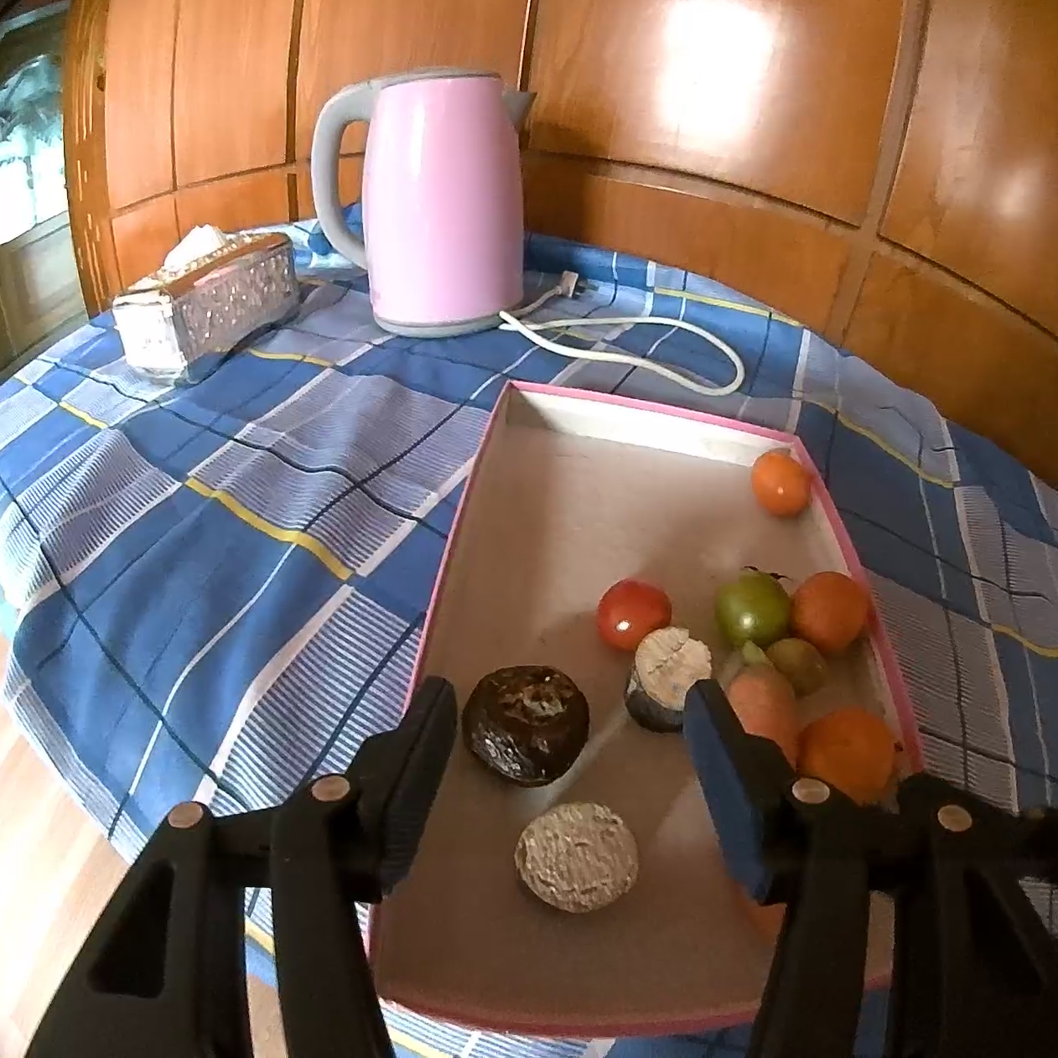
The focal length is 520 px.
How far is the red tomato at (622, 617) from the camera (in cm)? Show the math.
Physical span: about 3.0 cm
Opposite edges: (599, 634), (661, 590)
Span in the image = sqrt((661 - 599)^2 + (634 - 590)^2) = 76 px
Distance = focal length * physical span / span in the image = 520 * 3.0 / 76 = 20.5 cm
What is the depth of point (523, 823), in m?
0.152
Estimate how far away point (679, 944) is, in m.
0.127
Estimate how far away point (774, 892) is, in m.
0.062
